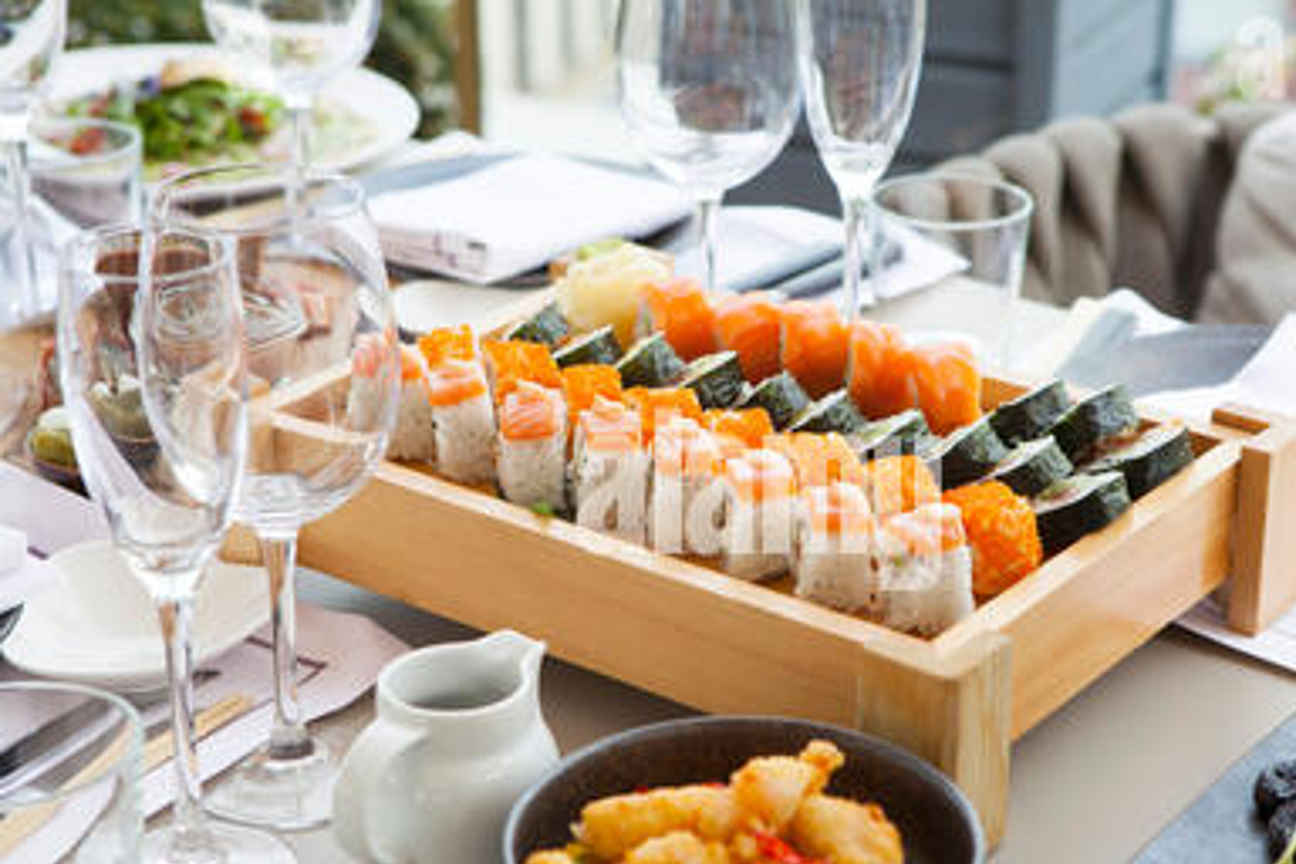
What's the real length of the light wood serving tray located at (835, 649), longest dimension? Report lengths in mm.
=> 379 mm.
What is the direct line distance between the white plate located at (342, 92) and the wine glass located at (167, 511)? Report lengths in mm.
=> 881 mm.
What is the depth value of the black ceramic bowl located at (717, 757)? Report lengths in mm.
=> 955 mm.
